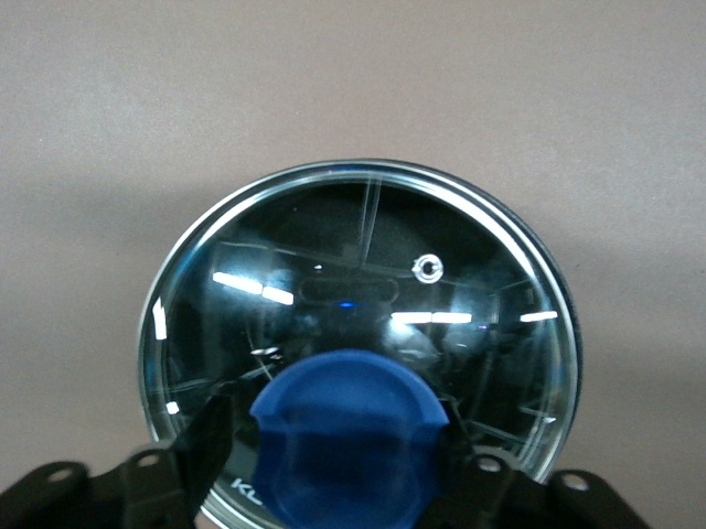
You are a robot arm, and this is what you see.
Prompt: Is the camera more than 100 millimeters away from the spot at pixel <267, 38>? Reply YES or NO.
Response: YES

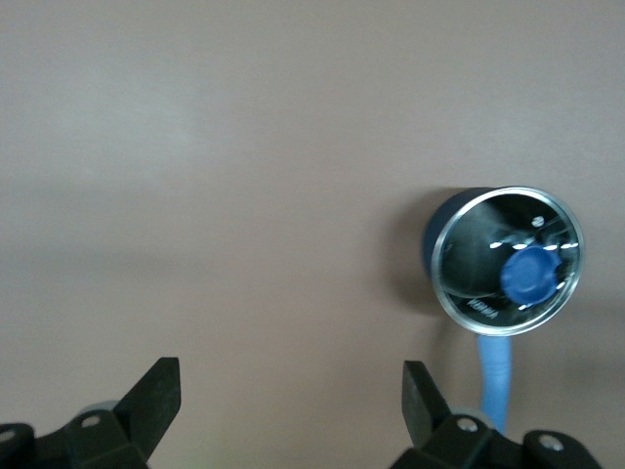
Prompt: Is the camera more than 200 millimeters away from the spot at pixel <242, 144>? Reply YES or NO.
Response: YES

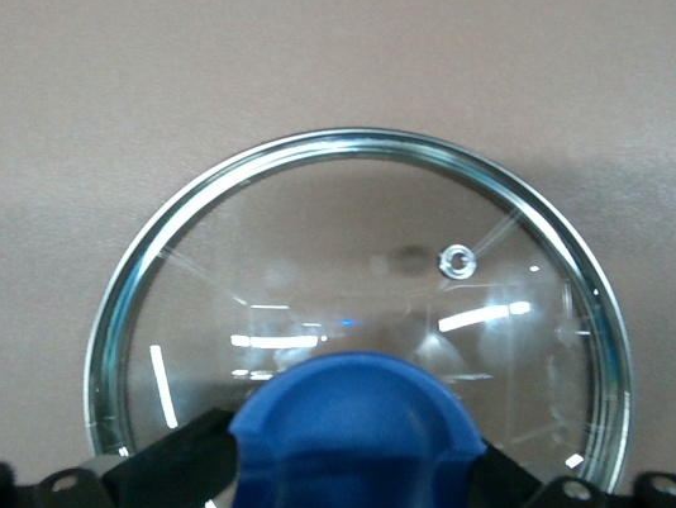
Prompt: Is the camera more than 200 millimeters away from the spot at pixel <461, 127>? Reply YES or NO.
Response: NO

